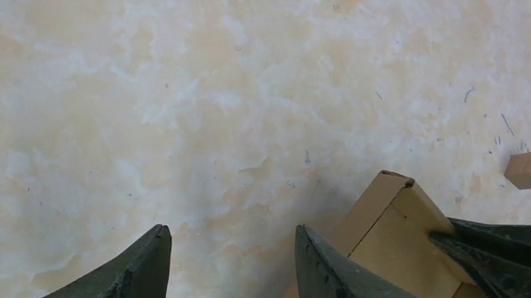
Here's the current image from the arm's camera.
1. If a wipe transition reveals the image starting from the right edge, is the gripper revealed before or after the tiny wooden cube at (530,166)?
after
2. Suppose the tiny wooden cube at (530,166) gets nudged to the left in the picture; would it end up more centred?
yes
